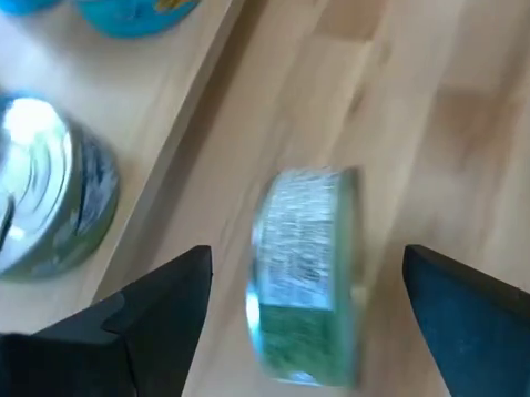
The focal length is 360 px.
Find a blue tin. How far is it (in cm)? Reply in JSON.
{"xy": [128, 18], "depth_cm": 18.4}
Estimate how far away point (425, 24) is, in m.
0.215
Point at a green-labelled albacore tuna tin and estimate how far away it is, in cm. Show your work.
Location: (19, 175)
Edges: (20, 95), (20, 280)
Span in pixels = 280 − 95 = 185 px
Real span ≈ 8.2 cm
Depth = focal length × real span / span in pixels = 360 × 8.2 / 185 = 16.0 cm
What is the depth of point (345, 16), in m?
0.228
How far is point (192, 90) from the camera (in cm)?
18.6
